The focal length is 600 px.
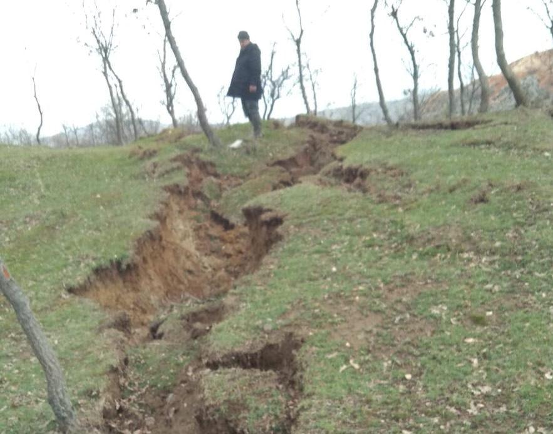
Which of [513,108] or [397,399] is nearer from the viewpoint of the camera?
[397,399]

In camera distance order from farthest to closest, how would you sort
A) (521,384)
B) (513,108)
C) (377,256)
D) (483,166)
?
(513,108) → (483,166) → (377,256) → (521,384)

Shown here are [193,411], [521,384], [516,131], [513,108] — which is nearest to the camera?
[521,384]

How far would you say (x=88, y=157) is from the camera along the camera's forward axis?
25.3m

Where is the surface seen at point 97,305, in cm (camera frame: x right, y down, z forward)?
(-365, 180, 1219)

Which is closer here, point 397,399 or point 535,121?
point 397,399

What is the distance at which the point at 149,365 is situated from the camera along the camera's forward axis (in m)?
10.5

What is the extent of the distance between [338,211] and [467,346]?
22.3ft

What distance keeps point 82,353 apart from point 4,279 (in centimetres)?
355

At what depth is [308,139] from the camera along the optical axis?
24375 mm

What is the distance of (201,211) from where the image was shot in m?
19.4

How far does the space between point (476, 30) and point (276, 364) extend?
59.8 feet

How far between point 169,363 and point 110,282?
3.79 meters

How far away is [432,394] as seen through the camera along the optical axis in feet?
24.2

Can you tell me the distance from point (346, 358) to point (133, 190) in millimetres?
12347

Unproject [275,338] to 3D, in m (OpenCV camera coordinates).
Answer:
(-0.02, 1.93, 9.51)

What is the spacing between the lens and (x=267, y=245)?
1484 cm

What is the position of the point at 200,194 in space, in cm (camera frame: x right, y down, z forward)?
(-254, -77, 2005)

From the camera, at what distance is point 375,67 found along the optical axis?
29859mm

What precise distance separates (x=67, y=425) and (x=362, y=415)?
383cm

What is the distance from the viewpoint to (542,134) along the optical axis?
16719mm

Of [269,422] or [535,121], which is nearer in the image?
[269,422]

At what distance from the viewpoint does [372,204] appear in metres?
14.6
